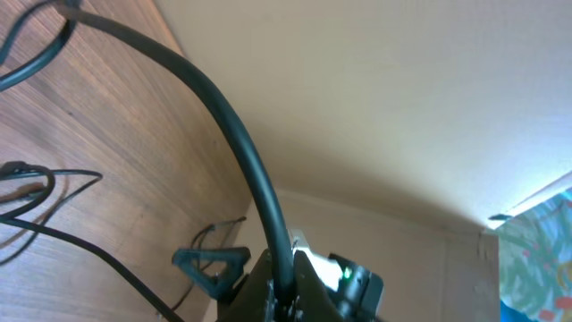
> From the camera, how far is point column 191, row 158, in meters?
Close to 0.663 m.
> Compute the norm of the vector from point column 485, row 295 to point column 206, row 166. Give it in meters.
Just about 0.836 m.
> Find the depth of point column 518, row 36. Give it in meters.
It's about 0.340 m away.
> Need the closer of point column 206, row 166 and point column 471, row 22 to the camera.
Looks like point column 471, row 22.
